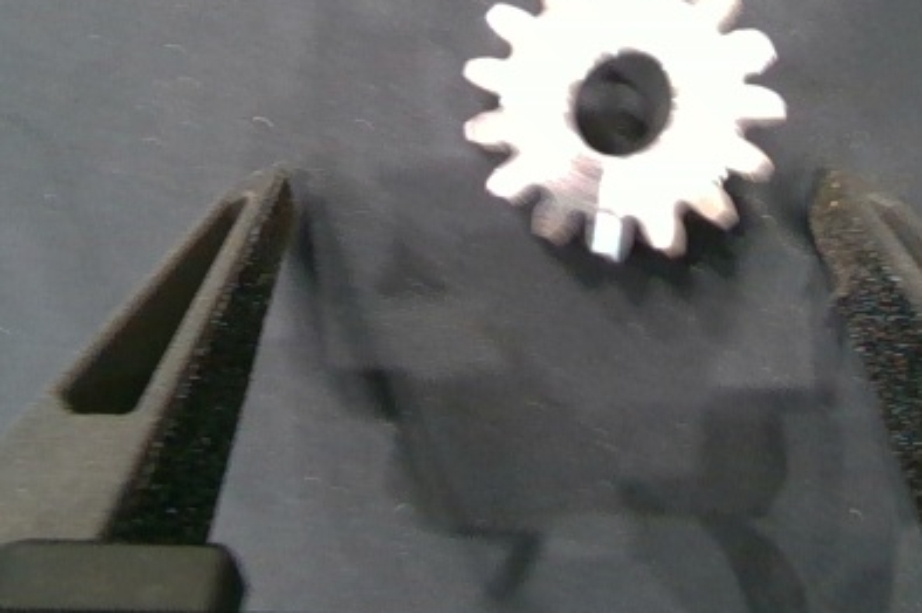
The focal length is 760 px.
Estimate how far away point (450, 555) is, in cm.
13.2
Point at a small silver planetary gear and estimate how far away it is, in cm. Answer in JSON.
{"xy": [623, 115], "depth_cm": 12.7}
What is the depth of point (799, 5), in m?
0.125
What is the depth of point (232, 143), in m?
0.130
